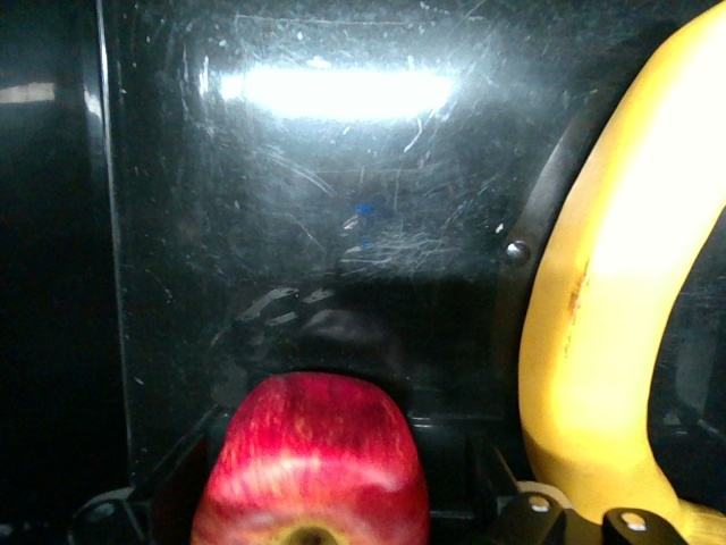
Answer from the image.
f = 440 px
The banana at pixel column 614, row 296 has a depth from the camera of 126 mm.
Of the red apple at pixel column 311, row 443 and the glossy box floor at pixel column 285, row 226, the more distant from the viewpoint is the glossy box floor.
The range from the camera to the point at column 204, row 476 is 146 mm.
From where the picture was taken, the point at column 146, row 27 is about 147 mm away.
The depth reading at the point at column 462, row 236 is 157 mm.
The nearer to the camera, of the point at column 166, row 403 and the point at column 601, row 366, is the point at column 601, row 366.
